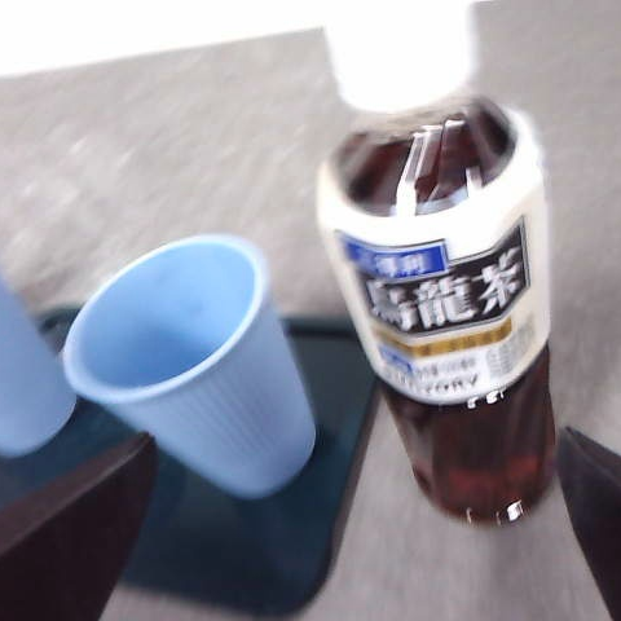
Could you estimate how far the blue cup at (177, 346) is from the fingertips of the gripper?
Answer:
About 0.173m.
Could you estimate how far the bottle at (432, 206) is from the fingertips of the gripper?
Answer:
About 0.058m.
